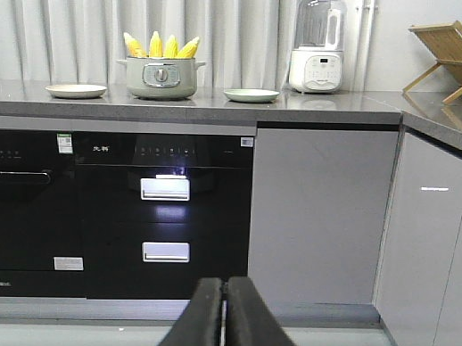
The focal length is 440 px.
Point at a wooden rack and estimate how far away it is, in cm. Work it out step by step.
Location: (455, 49)
Endpoints: (452, 24), (458, 96)
Size in pixels = √((458 − 452)² + (96 − 24)²) = 72 px
Physical size ≈ 23.8 cm
Distance from the camera = focal length × physical size ÷ size in pixels = 440 × 23.8 ÷ 72 = 145.4 cm
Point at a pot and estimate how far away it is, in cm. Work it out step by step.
Location: (152, 78)
Endpoints: (126, 77), (196, 78)
Size in pixels = √((196 − 126)² + (78 − 77)²) = 70 px
Physical size ≈ 23.2 cm
Distance from the camera = focal length × physical size ÷ size in pixels = 440 × 23.2 ÷ 70 = 145.8 cm
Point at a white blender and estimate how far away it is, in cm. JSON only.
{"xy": [317, 60], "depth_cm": 173.4}
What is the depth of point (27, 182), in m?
1.464
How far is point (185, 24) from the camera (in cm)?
188.8
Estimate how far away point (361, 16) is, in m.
1.862
